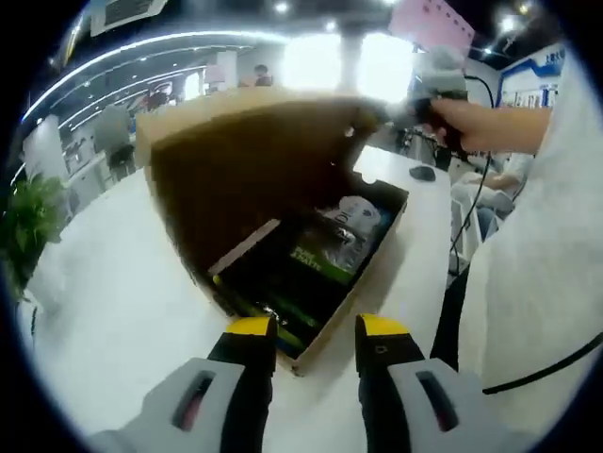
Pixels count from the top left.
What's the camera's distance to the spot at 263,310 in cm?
17.3 cm.
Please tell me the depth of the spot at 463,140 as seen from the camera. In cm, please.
17.4 cm.
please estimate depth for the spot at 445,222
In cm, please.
37.8 cm.
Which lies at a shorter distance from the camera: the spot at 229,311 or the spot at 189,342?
The spot at 229,311.
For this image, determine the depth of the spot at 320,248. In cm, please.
23.0 cm.
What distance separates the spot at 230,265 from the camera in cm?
20.2 cm.
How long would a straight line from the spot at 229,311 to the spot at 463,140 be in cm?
31.5 cm.
